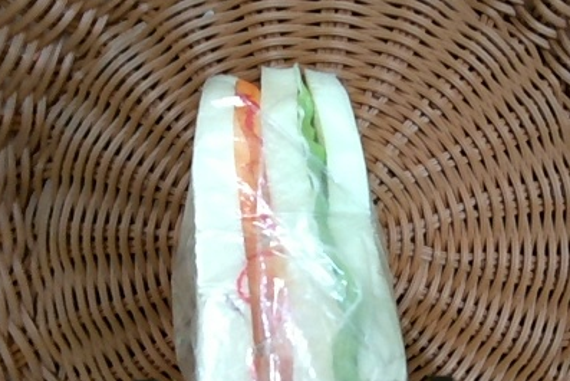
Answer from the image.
Q1. State whether the gripper appears to the left or right of the wicker basket seen at (556, 52) in the photo.
A1. Left

Q2. To get the wicker basket seen at (556, 52) to the wrapped sandwich seen at (286, 312), which way does it have to go in the frame: down or up?
A2. Down

Q3. Moving the wicker basket seen at (556, 52) horizontally to reach the wrapped sandwich seen at (286, 312): right or left?
A3. Left

Q4. In comparison to the wicker basket seen at (556, 52), how is the wrapped sandwich seen at (286, 312) placed relative to the camera: farther or closer?
A4. Closer

